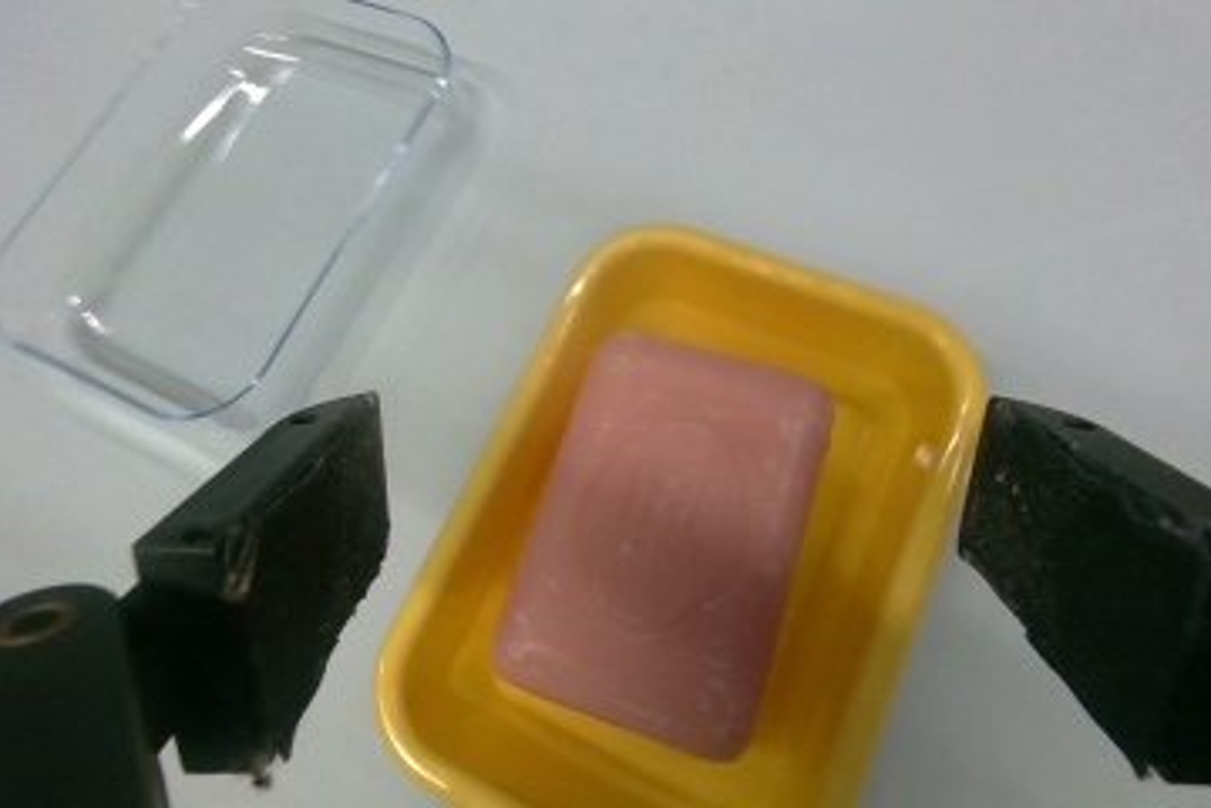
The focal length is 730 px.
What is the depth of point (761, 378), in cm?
15.0
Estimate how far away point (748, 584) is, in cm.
13.6
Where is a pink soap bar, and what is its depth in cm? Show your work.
Pixel: (644, 607)
Edges: (610, 721), (731, 357)
Size in the image = √((731 - 610)² + (721 - 357)²) = 384 px
Physical size ≈ 7.5 cm
Depth = focal length · physical size / size in the image = 730 · 7.5 / 384 = 14.3 cm
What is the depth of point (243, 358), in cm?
21.4
